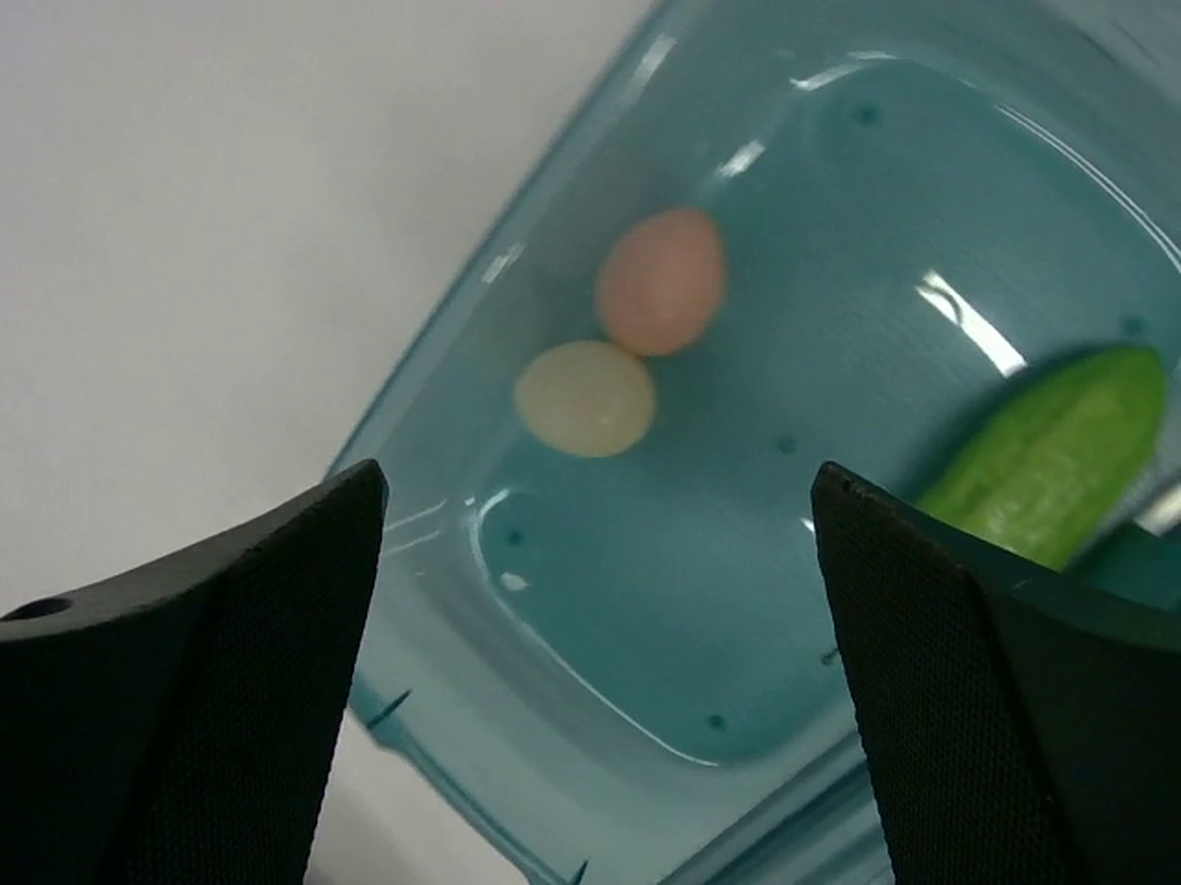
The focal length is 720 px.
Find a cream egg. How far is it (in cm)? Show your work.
Pixel: (587, 399)
Endpoints: (513, 399), (656, 399)
Size in pixels = 656 - 513 = 143 px
True size ≈ 5.7 cm
Depth = focal length · true size / size in pixels = 720 · 5.7 / 143 = 28.7 cm
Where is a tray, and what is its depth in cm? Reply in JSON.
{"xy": [739, 683], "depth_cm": 32.4}
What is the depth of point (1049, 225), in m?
0.27
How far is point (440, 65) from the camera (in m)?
0.32
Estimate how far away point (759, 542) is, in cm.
31.4
